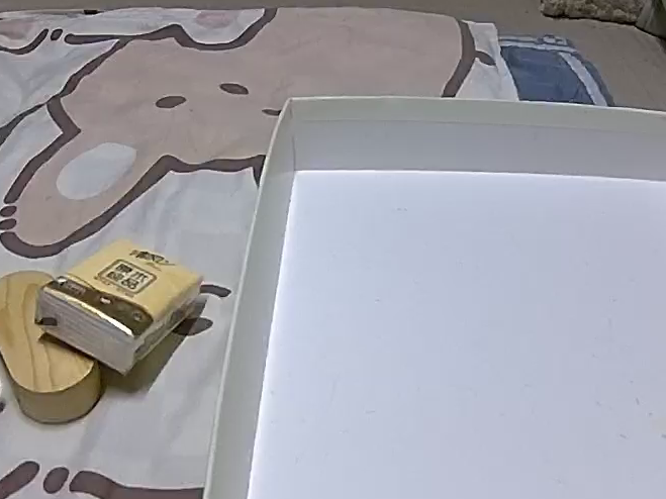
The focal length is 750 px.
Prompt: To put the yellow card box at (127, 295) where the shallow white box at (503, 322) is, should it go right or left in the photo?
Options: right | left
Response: right

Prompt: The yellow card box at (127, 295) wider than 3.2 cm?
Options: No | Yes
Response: Yes

